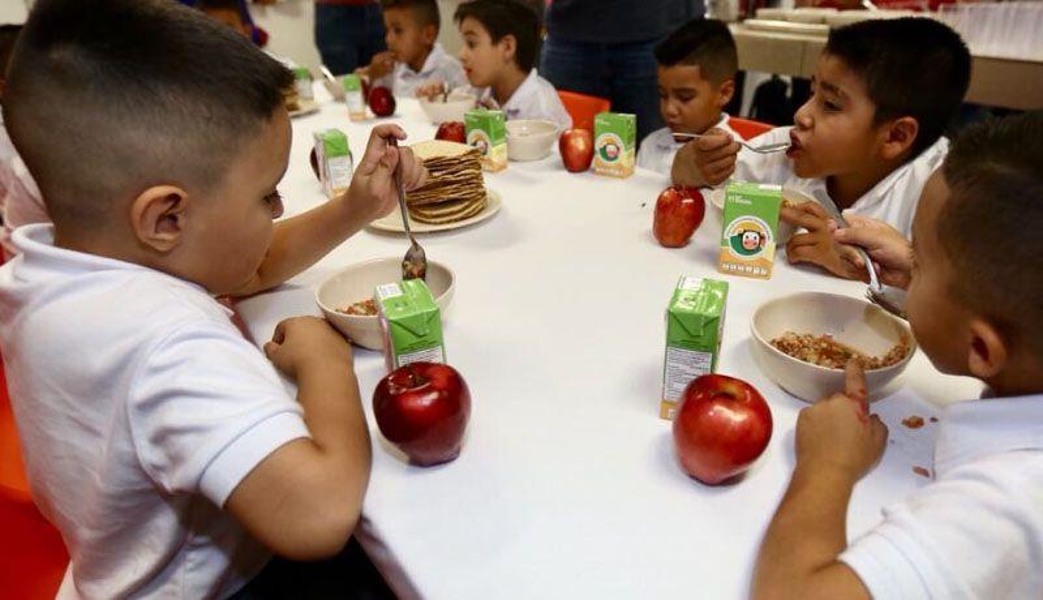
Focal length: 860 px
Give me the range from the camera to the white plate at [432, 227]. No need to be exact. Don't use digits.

one thousand eighty-one millimetres

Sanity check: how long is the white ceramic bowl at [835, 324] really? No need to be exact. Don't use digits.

one hundred fifty-one millimetres

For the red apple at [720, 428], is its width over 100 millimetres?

no

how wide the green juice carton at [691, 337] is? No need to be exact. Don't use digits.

forty-four millimetres

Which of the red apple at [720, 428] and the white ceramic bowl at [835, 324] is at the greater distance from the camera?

the white ceramic bowl

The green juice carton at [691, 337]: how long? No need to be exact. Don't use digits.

one hundred fifteen millimetres

